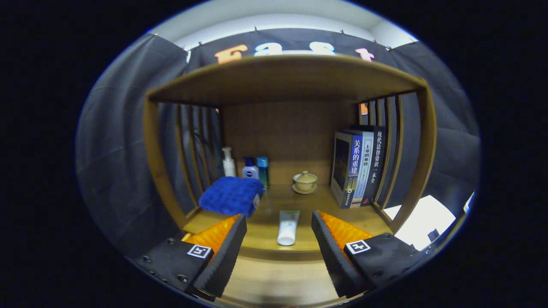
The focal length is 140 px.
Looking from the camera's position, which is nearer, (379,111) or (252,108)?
(379,111)

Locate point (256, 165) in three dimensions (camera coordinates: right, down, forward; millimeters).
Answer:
(-87, 30, 588)

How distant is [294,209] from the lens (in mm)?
431

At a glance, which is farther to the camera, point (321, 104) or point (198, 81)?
point (321, 104)

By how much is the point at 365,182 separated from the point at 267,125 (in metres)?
0.434

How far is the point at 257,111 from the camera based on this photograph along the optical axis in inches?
21.21

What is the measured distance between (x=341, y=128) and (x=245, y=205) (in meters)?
0.474

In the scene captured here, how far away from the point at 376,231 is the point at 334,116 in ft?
1.602

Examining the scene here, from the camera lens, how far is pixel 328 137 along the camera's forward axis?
530 mm

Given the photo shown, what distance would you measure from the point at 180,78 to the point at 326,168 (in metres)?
0.605

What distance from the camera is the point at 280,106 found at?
51.9cm

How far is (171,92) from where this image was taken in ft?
0.746

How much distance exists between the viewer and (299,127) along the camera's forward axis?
0.536 meters

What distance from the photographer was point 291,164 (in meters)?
0.588

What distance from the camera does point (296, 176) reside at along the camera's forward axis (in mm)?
551

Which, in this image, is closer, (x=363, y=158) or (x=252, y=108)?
(x=363, y=158)

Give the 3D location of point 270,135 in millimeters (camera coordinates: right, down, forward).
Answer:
(-28, -113, 563)

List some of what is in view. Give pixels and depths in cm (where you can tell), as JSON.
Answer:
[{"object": "white tube", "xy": [287, 228]}, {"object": "wooden countertop", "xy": [274, 205]}, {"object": "small cream lidded cup", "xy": [305, 180]}, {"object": "teal bottle", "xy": [262, 170]}, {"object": "white pump bottle", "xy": [228, 161]}, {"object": "folded blue towel", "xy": [231, 196], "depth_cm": 41.0}]
